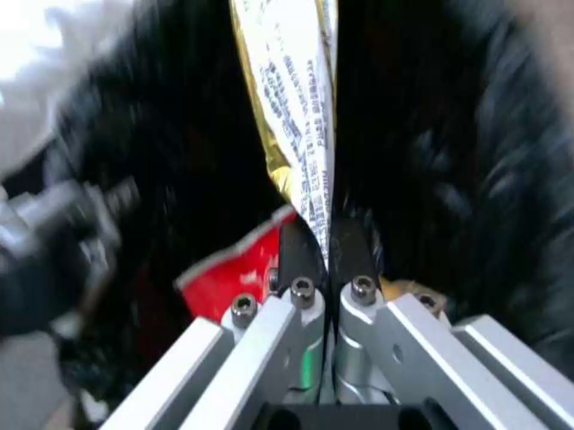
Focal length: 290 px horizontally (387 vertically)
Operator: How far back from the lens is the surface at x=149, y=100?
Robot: 19.3 cm, roughly.
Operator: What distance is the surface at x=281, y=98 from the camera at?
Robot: It's 11.9 cm away.
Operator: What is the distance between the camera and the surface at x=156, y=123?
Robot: Looks like 20.1 cm.
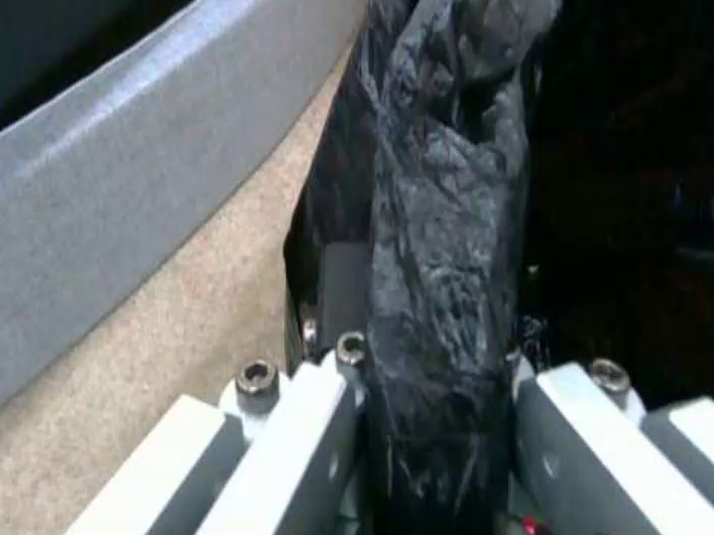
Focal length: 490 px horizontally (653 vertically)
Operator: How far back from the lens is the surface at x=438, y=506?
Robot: 9.4 cm, roughly.
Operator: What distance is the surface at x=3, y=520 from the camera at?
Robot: It's 44.1 cm away.
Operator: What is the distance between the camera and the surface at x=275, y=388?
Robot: Looks like 9.7 cm.
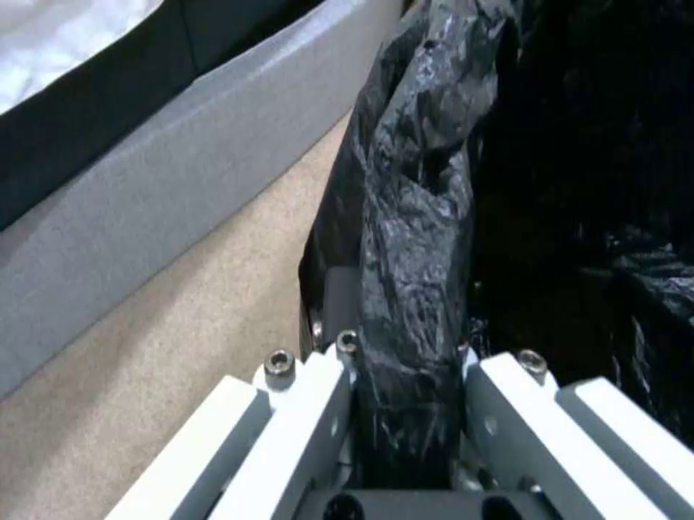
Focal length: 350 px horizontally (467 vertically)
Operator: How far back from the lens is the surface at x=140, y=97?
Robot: 43.0 cm, roughly.
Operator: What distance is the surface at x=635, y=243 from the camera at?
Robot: It's 22.4 cm away.
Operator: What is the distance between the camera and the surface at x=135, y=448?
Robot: Looks like 43.9 cm.
